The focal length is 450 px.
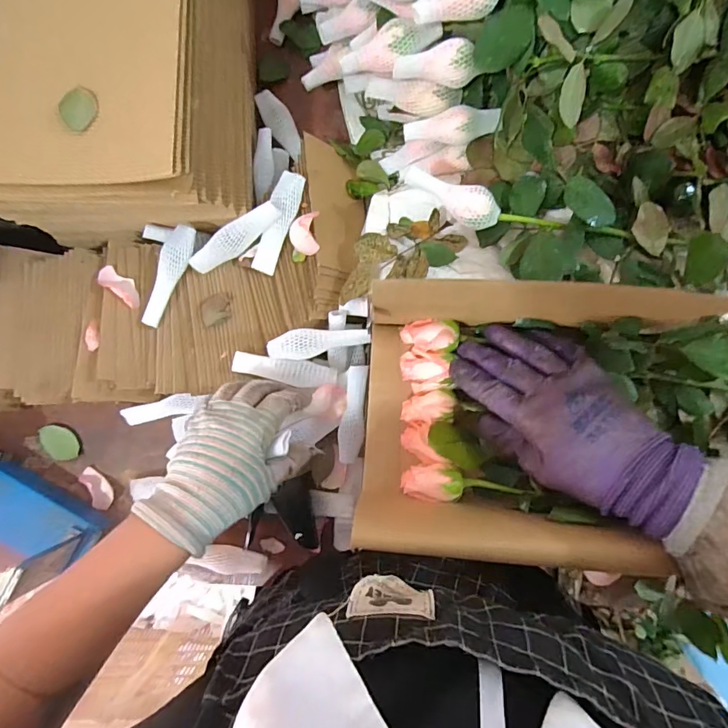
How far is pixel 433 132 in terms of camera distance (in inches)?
16.37

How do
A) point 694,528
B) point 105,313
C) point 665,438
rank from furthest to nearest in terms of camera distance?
point 105,313, point 665,438, point 694,528

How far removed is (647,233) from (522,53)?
0.600ft

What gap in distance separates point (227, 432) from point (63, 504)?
0.259 metres

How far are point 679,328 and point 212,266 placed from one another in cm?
38.7

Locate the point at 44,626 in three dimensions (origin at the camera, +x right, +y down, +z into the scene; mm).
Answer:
(-191, 156, 266)

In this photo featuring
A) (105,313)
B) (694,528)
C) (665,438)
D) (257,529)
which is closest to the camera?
(694,528)

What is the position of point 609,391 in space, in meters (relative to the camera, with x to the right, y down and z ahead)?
(0.165, 0.018, 0.301)

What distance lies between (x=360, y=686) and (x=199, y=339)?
13.52 inches

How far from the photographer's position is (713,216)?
0.390m

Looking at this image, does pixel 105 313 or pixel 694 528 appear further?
pixel 105 313

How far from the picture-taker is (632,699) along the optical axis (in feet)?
0.607

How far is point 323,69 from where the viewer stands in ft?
1.526

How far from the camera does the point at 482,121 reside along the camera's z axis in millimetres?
417

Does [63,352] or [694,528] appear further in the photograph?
[63,352]

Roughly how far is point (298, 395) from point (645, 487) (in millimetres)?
257

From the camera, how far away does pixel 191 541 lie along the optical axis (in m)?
0.303

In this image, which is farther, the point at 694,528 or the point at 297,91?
the point at 297,91

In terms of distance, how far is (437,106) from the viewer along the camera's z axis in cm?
42.1

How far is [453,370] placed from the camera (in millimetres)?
352

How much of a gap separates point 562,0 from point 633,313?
0.263 metres

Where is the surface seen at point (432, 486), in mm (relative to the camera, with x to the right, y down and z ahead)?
(53, 95, 345)

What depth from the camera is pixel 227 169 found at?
1.260ft
